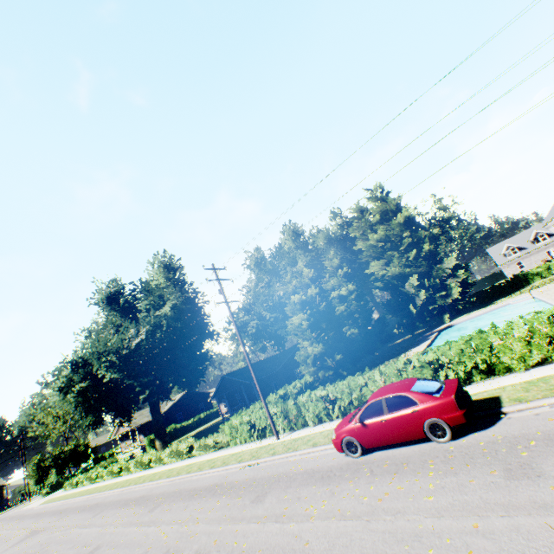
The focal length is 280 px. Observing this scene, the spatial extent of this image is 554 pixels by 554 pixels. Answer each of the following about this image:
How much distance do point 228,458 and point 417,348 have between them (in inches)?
812

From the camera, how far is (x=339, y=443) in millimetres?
9969

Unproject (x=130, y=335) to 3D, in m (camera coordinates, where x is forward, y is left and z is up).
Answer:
(30.55, 16.18, -6.44)

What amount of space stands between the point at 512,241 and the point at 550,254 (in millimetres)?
7335

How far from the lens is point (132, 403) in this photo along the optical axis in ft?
100

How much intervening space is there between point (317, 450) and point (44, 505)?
44856 millimetres

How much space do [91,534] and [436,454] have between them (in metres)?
17.7

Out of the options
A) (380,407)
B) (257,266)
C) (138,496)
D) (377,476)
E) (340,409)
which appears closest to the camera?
(377,476)

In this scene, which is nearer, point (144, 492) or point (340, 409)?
point (340, 409)

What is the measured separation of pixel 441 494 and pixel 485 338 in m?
7.24

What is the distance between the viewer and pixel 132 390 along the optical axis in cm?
3228

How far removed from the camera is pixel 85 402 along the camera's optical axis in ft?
98.9

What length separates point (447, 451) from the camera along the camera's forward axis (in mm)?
7547

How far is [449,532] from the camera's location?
4977 mm

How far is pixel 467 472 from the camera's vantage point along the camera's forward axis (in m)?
6.36

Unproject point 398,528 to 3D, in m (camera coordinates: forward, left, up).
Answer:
(5.61, -2.46, -5.09)

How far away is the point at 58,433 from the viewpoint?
6644 centimetres

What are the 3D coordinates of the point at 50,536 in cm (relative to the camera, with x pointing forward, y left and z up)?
(1783, 1457, -1669)

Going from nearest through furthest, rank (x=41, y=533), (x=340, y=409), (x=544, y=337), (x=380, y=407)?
(x=380, y=407) < (x=544, y=337) < (x=340, y=409) < (x=41, y=533)

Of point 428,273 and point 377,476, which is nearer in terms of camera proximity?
point 377,476

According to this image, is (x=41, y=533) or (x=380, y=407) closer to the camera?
(x=380, y=407)

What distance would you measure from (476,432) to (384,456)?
2.76 m

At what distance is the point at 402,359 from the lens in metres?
13.1
